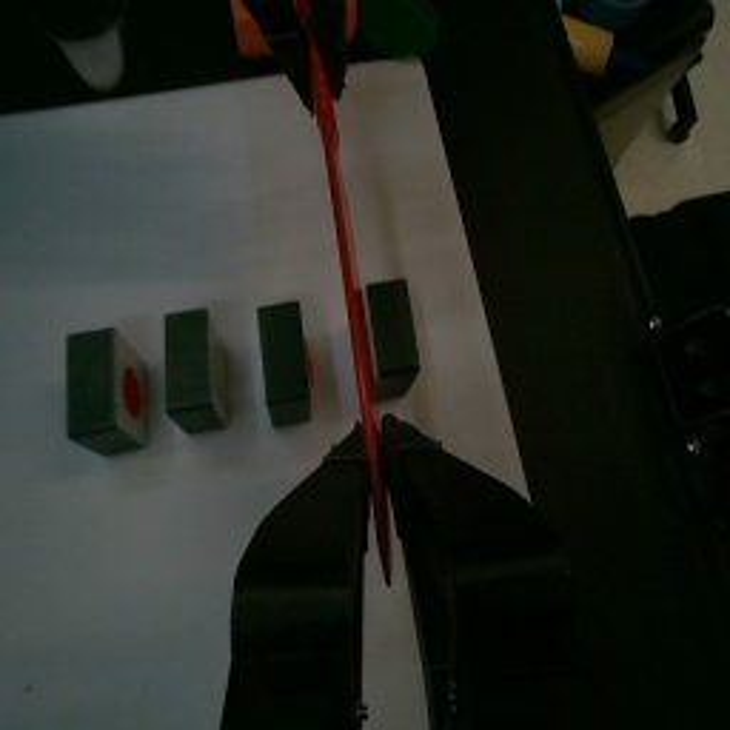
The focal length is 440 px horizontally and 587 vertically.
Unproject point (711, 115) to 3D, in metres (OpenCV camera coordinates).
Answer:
(0.812, -0.444, 1.027)

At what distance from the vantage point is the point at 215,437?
21.9 cm

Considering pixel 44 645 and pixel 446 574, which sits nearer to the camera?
pixel 446 574

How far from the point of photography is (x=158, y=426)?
8.63 inches

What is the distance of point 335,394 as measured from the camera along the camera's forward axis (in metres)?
0.228

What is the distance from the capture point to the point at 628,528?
217 millimetres

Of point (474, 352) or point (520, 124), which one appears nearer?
point (474, 352)

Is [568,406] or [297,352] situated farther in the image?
[568,406]

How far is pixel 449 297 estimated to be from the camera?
246 millimetres

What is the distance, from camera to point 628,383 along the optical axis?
0.237 meters

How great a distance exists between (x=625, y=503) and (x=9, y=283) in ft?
1.100

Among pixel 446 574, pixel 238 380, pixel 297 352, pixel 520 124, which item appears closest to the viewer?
pixel 446 574

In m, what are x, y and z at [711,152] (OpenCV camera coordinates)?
(0.791, -0.368, 1.000)

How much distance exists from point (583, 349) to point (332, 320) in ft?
0.455

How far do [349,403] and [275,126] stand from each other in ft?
0.464

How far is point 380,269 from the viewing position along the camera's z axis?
0.249 metres

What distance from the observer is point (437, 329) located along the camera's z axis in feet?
0.790

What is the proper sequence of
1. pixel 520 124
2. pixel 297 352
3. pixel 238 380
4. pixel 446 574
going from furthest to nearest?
1. pixel 520 124
2. pixel 238 380
3. pixel 297 352
4. pixel 446 574

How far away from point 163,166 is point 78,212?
5.1cm

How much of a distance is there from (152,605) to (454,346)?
175 mm

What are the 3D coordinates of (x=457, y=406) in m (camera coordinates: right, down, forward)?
(0.047, 0.016, 0.230)

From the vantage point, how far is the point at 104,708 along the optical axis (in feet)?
0.610

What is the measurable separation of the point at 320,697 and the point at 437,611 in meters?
0.046
